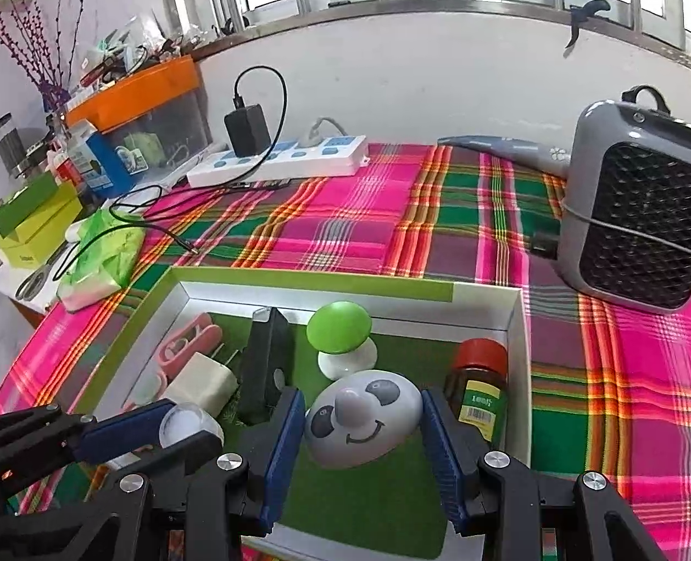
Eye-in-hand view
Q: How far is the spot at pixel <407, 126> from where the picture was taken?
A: Close to 0.534 m.
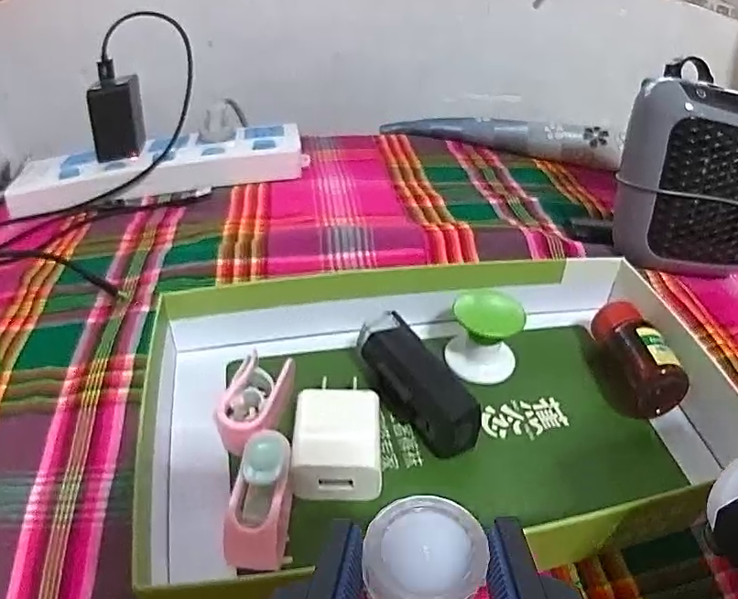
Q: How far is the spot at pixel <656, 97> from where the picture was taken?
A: Close to 0.295 m.
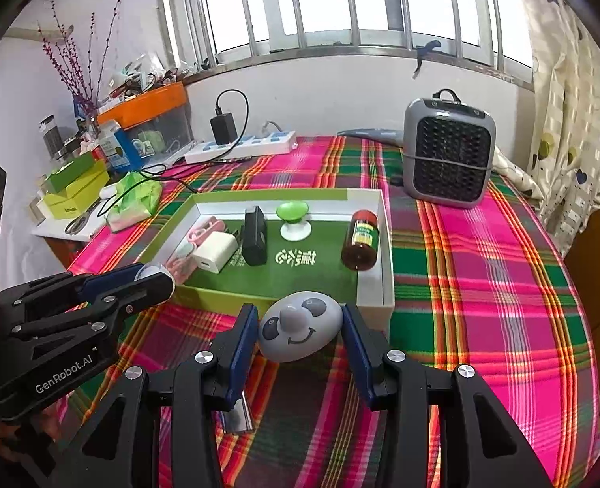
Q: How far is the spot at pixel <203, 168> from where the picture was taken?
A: Close to 0.465 m.
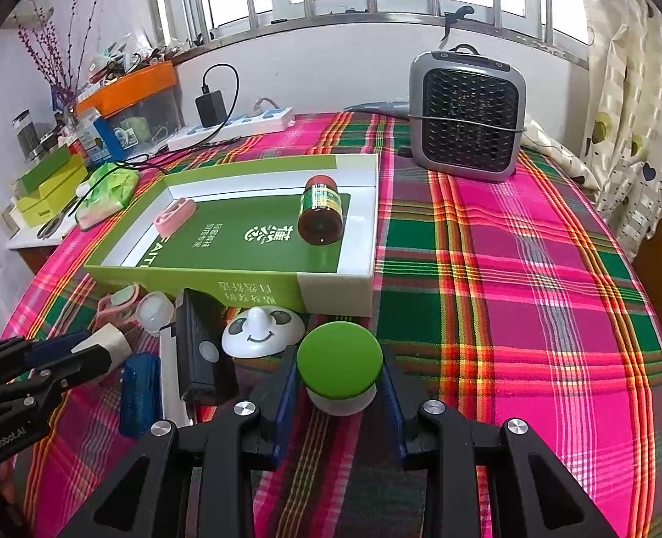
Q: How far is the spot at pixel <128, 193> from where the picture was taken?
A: Close to 0.328 m.
